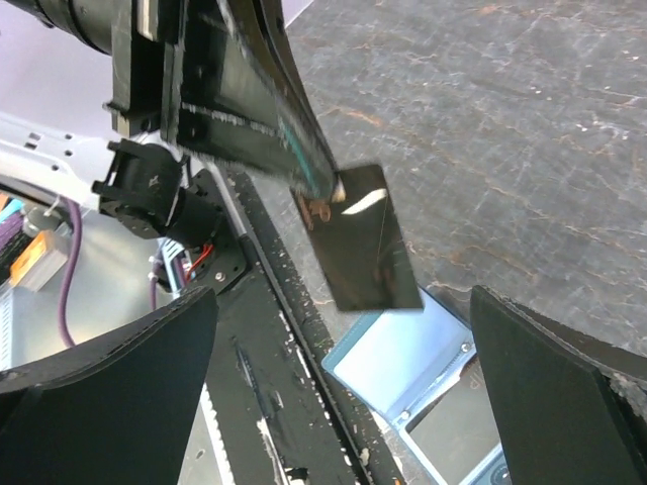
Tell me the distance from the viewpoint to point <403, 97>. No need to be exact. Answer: Depth: 19 in.
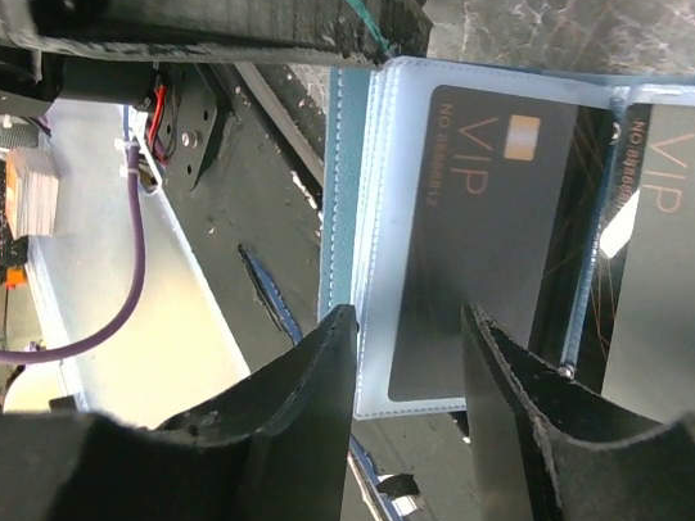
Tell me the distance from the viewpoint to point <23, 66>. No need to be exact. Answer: Depth: 12 in.
